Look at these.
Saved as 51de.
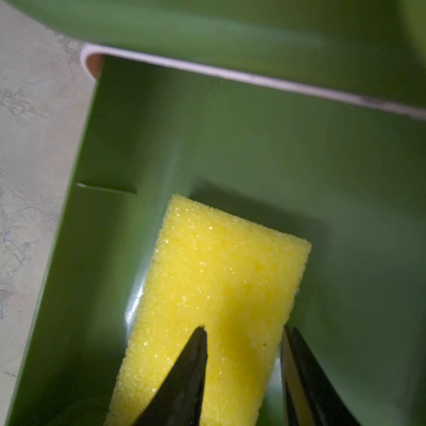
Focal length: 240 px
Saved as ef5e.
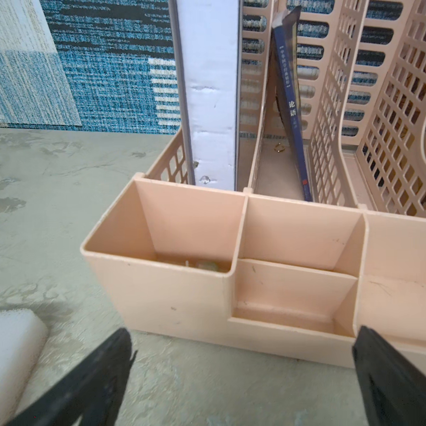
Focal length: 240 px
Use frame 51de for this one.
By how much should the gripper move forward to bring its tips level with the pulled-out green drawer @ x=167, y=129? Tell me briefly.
Around 7.1 centimetres to go.
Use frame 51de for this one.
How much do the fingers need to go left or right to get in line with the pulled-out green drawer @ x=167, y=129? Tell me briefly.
Probably 4.3 centimetres left.
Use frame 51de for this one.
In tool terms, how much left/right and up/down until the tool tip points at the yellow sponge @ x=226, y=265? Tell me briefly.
About 1.0 centimetres left and 1.7 centimetres up.
